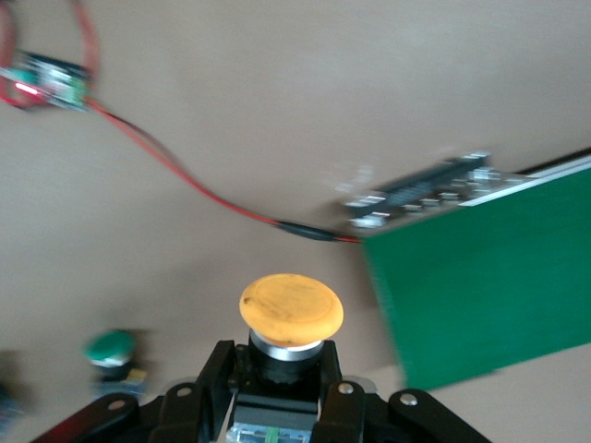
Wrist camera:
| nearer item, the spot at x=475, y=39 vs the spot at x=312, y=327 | the spot at x=312, y=327 |
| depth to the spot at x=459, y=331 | 29.0 centimeters |
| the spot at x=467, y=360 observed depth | 29.6 centimeters |
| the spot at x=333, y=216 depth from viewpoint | 33.2 centimeters |
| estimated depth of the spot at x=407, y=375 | 30.2 centimeters |
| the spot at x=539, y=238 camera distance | 27.1 centimeters |
